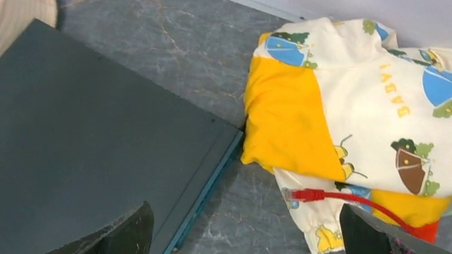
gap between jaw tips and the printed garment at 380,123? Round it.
roughly 27 cm
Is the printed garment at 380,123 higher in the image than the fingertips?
yes
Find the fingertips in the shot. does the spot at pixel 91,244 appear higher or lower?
lower
